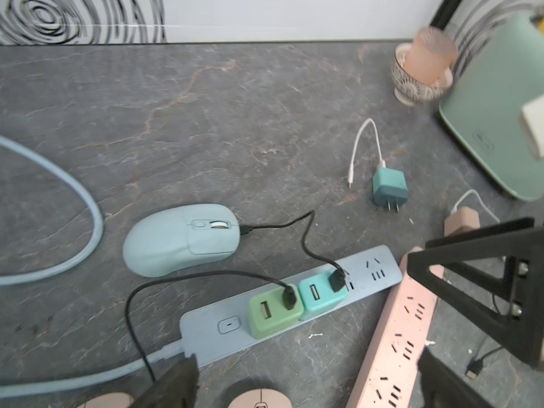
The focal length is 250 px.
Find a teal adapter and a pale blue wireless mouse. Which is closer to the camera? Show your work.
Teal adapter: at (389, 179), depth ~ 35.0 cm
Pale blue wireless mouse: at (187, 235), depth ~ 24.0 cm
Depths: 24.0 < 35.0
Answer: pale blue wireless mouse
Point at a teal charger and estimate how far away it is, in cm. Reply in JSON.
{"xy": [320, 299], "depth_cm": 20.6}
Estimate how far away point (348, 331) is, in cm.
27.5
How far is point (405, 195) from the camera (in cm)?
34.5
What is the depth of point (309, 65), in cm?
46.3
